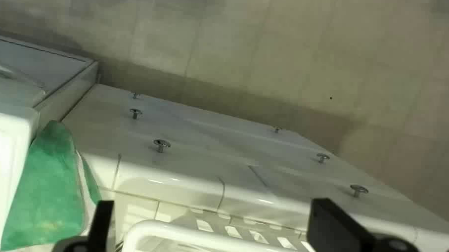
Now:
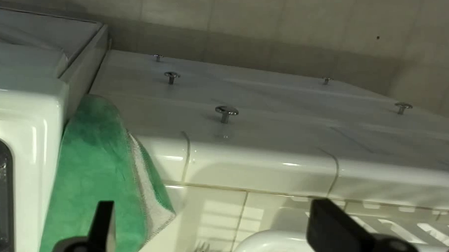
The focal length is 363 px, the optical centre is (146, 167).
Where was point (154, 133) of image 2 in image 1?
[97, 152]
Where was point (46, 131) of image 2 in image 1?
[18, 142]
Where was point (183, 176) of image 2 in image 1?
[112, 184]
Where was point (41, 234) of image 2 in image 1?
[6, 217]
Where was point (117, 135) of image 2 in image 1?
[67, 151]
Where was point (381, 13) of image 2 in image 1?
[334, 78]
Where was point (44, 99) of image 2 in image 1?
[20, 120]
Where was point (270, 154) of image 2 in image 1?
[176, 176]
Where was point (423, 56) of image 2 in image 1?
[370, 118]
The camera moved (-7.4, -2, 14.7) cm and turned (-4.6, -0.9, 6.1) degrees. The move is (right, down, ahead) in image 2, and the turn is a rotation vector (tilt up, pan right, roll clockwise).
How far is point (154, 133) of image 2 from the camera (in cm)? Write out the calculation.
In image 1: (97, 152)
Lens distortion: small
Without the rotation = (97, 152) rotated by (4.6, 0.9, -6.1) degrees = (100, 128)
Parallax in x = 100 - 154 = -54 px
Pixels from centre = 100 - 146 = -46 px
Depth = (focal length × move right - pixels from centre × move ahead) / parallax = (363 × (-7.4) - (-46) × 14.7) / (-54) = (-2686.2 - (-676.2)) / (-54) = -2010 / (-54) = 37.2 cm
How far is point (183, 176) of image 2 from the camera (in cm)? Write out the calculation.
In image 1: (112, 184)
Lens distortion: small
Without the rotation = (112, 184) rotated by (4.6, 0.9, -6.1) degrees = (118, 158)
Parallax in x = 118 - 183 = -65 px
Pixels from centre = 118 - 146 = -28 px
Depth = (focal length × move right - pixels from centre × move ahead) / parallax = (363 × (-7.4) - (-28) × 14.7) / (-65) = (-2686.2 - (-411.6)) / (-65) = -2274.6 / (-65) = 35.0 cm
